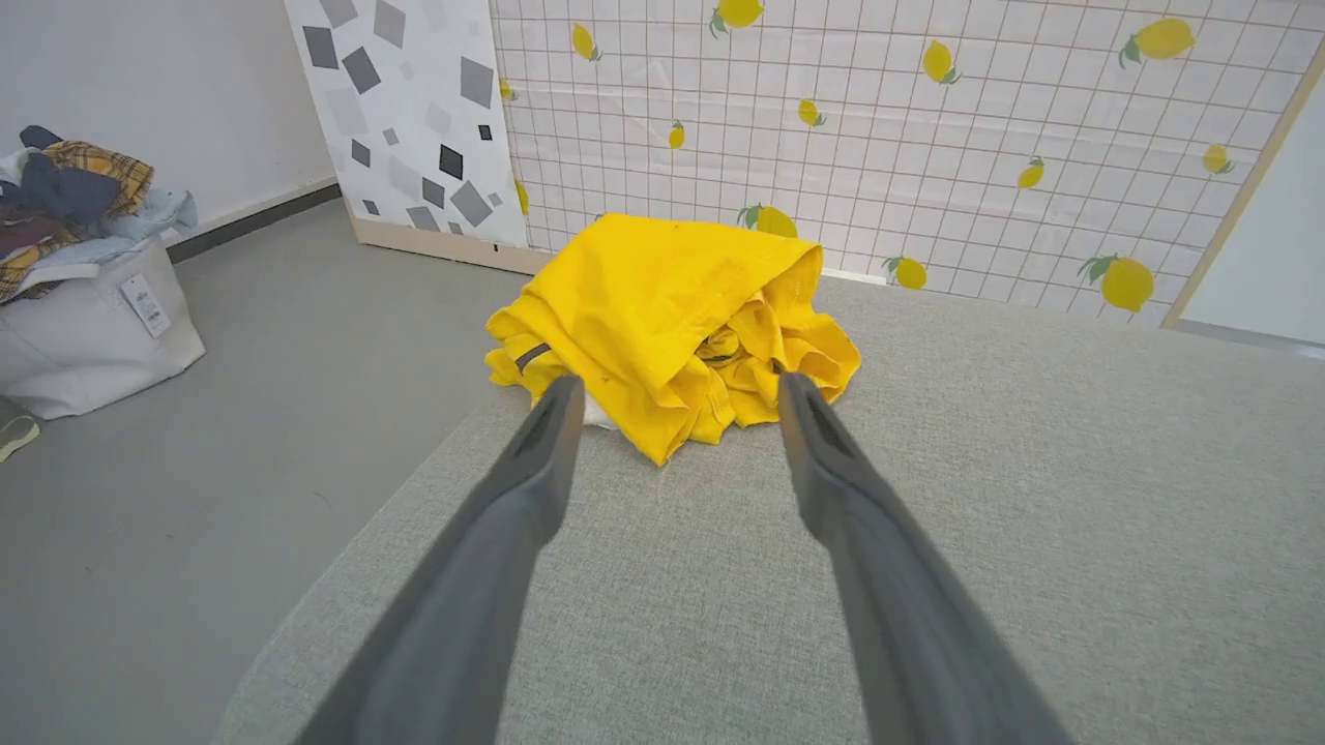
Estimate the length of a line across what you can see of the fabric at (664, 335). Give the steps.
Actual size: about 16.0 cm
Endpoints: (620, 215), (704, 442)
Apparent size = sqrt((704 - 620)^2 + (442 - 215)^2) = 242 px
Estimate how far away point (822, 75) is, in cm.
82.3
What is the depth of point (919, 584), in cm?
7.5
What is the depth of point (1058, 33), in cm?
69.2
